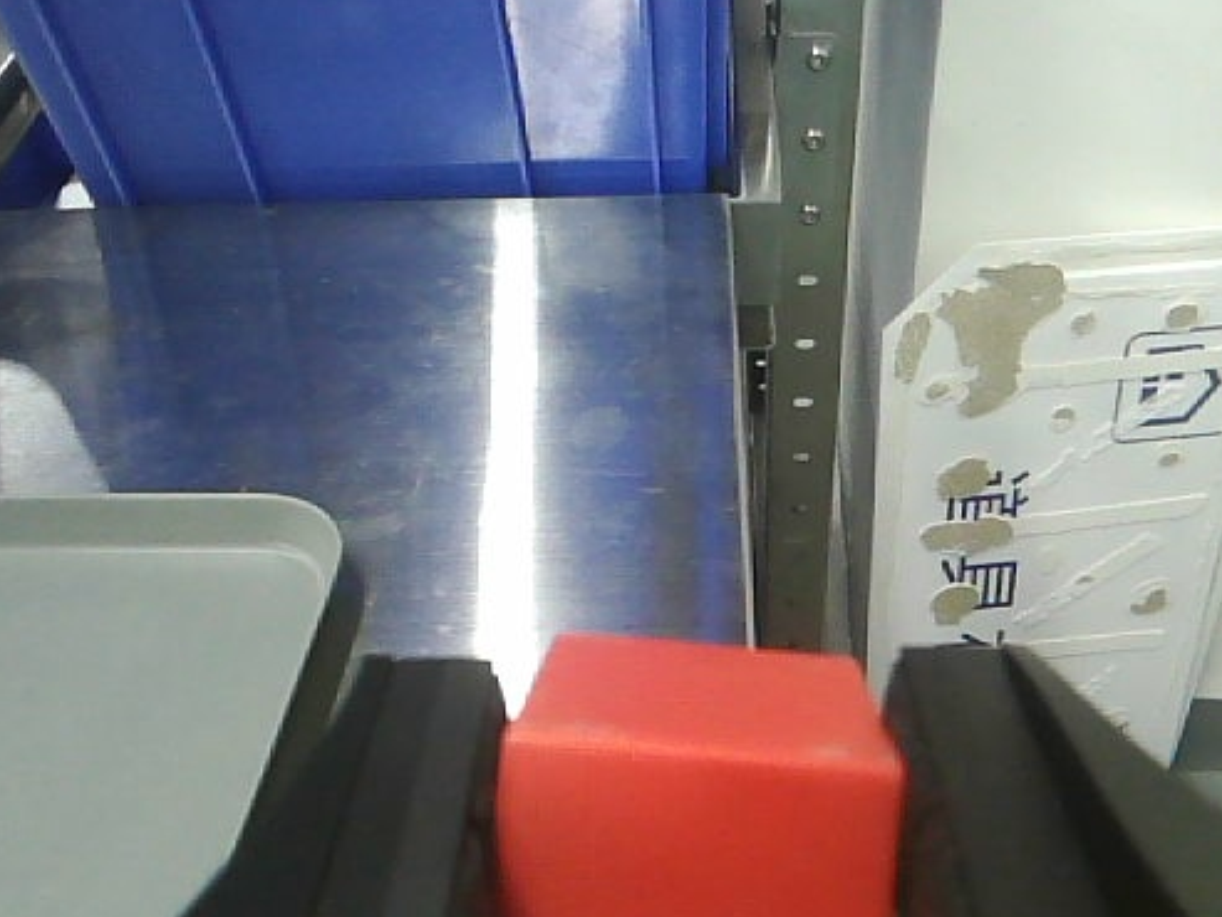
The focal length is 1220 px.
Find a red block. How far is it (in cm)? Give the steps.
Position in the image: (695, 804)
Endpoints: (497, 834), (896, 847)
Apparent size = sqrt((896 - 497)^2 + (847 - 834)^2) = 399 px
Real size: about 3.1 cm
Depth = focal length * real size / apparent size = 1220 * 3.1 / 399 = 9.5 cm
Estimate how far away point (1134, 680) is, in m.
1.123
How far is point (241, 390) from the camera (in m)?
0.489
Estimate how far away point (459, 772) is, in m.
0.092
